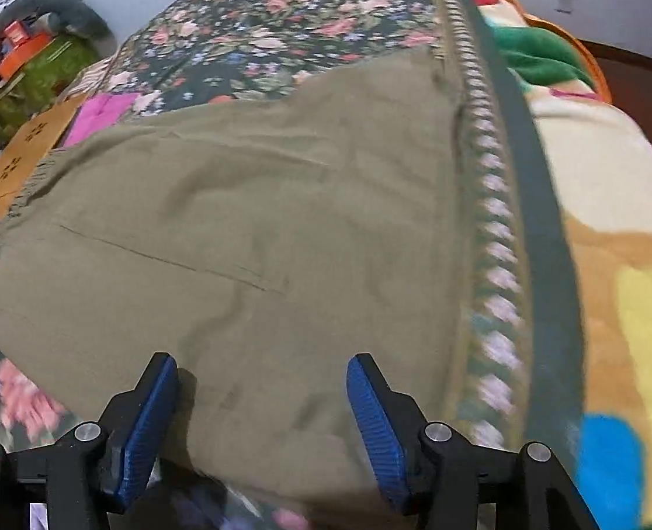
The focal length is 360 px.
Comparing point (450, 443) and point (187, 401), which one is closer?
point (450, 443)

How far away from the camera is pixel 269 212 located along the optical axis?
7.25 inches

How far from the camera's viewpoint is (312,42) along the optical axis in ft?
1.382

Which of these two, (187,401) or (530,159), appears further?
(530,159)

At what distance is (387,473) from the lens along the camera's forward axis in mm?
74

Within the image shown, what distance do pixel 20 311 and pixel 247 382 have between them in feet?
0.429

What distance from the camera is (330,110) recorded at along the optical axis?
0.268 m

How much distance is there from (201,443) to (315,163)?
177 mm

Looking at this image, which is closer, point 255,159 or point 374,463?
point 374,463

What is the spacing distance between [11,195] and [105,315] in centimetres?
69.2

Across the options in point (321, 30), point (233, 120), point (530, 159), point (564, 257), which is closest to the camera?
point (564, 257)

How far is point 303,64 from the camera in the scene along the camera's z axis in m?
0.358

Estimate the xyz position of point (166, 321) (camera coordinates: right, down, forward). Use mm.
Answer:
(-63, 23, 133)

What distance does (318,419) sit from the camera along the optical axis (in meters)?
0.112

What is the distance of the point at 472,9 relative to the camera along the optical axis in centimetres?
35.8

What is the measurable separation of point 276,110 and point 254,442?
0.268 meters

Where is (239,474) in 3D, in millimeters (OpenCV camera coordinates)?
(-25, 66, 98)

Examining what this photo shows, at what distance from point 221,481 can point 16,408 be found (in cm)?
9.8

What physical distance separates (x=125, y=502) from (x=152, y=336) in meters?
0.083

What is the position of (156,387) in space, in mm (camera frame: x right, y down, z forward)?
(-46, 34, 87)

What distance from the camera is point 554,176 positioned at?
182mm

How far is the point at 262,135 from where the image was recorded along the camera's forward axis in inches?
9.97

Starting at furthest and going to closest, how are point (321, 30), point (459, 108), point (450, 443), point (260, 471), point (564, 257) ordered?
point (321, 30) → point (459, 108) → point (564, 257) → point (260, 471) → point (450, 443)
